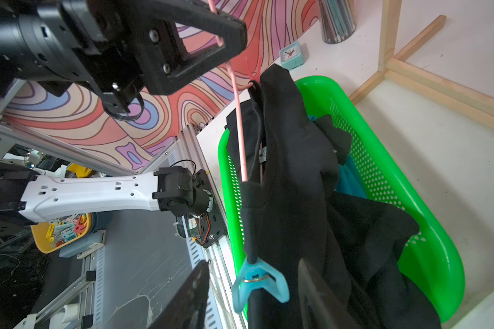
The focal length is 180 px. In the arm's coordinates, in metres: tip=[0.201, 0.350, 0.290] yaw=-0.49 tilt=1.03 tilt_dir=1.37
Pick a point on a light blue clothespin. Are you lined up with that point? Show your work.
Light blue clothespin: pixel (255, 274)
Spot straight below the gripper: (285, 271)
Gap right in the image ~ -0.018 m
Gap up in the image ~ -0.003 m
Image right, in the arm's axes = (cos(yaw), sin(yaw)) = (cos(-0.49), sin(-0.49)) = (0.882, -0.471)
Image up, in the arm's axes = (-sin(yaw), cos(yaw)) = (0.471, 0.882)
Move = gap right * image right + gap up * image up = -0.018 * (0.882, -0.471) + (-0.003) * (0.471, 0.882) = (-0.017, 0.006) m
Target = tip + move = (0.201, 0.350) + (-0.017, 0.006) = (0.184, 0.356) m
Length of the move = sqrt((-0.017)**2 + 0.006**2) = 0.018 m
Lined up (within 0.02 m)? 0.018 < 0.02, so yes
